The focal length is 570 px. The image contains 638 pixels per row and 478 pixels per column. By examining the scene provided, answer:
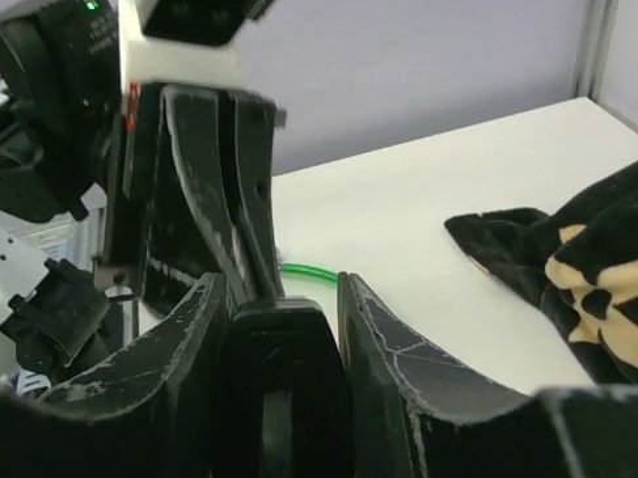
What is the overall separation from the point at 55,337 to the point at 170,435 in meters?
0.455

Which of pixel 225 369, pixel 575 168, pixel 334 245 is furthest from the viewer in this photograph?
pixel 575 168

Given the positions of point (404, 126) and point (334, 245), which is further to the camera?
point (404, 126)

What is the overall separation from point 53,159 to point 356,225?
451mm

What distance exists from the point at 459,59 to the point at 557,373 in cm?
47.9

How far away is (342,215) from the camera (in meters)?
0.739

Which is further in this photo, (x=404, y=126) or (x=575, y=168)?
(x=404, y=126)

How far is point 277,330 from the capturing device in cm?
10.5

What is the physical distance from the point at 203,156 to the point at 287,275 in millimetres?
451

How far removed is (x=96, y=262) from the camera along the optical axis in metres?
0.251

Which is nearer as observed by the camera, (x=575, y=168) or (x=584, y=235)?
(x=584, y=235)

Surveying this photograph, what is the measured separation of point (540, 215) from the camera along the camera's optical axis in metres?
0.666

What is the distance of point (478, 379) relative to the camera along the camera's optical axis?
0.268 feet

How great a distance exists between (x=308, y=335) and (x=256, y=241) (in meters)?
0.128

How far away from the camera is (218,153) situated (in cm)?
22.9

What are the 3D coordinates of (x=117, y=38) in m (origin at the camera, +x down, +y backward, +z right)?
(-0.101, -0.276, -0.101)

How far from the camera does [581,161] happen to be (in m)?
0.760

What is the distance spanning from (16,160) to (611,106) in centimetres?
84.5

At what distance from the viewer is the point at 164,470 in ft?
0.246

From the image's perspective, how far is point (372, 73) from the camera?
800mm

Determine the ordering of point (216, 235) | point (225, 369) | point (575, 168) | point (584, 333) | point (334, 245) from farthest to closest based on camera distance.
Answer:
1. point (575, 168)
2. point (334, 245)
3. point (584, 333)
4. point (216, 235)
5. point (225, 369)

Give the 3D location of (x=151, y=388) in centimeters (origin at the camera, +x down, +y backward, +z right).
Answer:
(2.0, -7.6, -2.3)

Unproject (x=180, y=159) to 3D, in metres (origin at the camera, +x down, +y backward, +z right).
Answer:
(-0.032, -0.220, -0.055)
